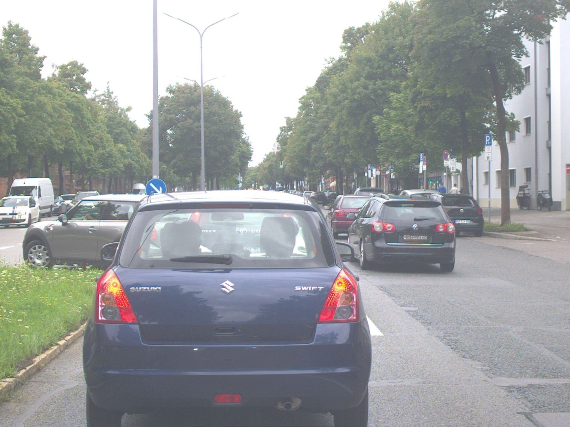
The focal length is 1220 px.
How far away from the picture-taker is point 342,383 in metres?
6.76

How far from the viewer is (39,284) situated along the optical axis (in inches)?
592

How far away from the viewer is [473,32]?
130 feet

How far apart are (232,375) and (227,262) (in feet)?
2.49

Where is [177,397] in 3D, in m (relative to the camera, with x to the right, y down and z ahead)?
(-0.59, 1.00, 6.67)

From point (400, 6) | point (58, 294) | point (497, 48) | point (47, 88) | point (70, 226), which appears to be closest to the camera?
point (58, 294)

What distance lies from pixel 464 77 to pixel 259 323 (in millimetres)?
36554

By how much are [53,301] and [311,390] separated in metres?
6.35

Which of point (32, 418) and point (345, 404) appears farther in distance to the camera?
point (32, 418)

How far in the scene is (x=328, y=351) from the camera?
22.1 feet

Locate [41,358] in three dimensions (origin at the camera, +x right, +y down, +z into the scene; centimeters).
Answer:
(-200, 118, 1002)

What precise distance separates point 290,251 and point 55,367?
3.88 metres

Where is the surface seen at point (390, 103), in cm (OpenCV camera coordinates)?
(605, -629, 7020)

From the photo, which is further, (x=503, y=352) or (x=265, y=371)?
(x=503, y=352)

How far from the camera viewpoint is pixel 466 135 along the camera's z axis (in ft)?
157

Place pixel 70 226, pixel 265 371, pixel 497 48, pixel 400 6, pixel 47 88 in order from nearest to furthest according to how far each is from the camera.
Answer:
1. pixel 265 371
2. pixel 70 226
3. pixel 497 48
4. pixel 400 6
5. pixel 47 88

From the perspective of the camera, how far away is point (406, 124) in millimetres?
59795

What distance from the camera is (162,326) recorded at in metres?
6.77

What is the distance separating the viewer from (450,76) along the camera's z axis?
4246 centimetres

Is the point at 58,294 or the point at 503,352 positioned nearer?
the point at 503,352

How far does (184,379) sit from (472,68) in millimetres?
35832

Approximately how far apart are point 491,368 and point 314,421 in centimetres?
356

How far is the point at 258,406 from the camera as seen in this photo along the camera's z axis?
22.0 ft
